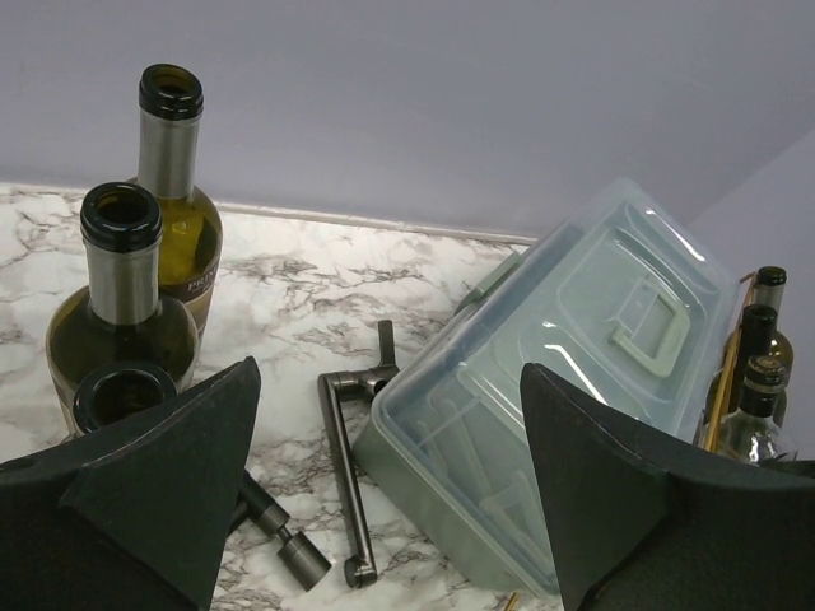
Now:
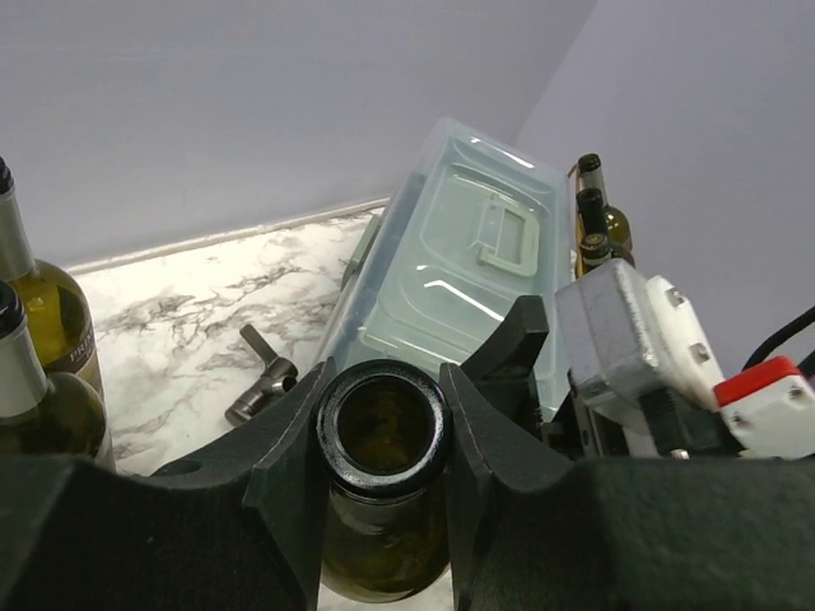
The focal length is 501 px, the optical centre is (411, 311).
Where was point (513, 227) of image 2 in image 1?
[660, 317]
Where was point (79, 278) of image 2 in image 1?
[226, 215]
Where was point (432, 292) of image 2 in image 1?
[549, 354]
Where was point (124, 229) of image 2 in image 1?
[281, 185]
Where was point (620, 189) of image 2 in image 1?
[792, 315]
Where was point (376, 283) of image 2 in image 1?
[495, 323]
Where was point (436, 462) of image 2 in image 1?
moved
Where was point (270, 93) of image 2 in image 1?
[459, 102]
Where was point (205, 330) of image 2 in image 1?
[314, 302]
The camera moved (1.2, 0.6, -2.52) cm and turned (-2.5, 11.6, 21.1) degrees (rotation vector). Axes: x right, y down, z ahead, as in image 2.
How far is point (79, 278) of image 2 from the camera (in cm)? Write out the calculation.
Match in image 1: (226, 215)
Lens distortion: small
Without the rotation = (226, 215) rotated by (2.5, -11.6, -21.1) degrees = (70, 283)
Parallax in x = 70 - 79 = -9 px, too small to triangulate
Estimated depth ≈ 54.0 cm
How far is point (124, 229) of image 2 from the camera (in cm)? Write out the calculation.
Match in image 1: (281, 185)
Lens distortion: small
Without the rotation = (281, 185) rotated by (2.5, -11.6, -21.1) degrees = (119, 231)
Parallax in x = 119 - 124 = -5 px, too small to triangulate
Estimated depth ≈ 56.4 cm
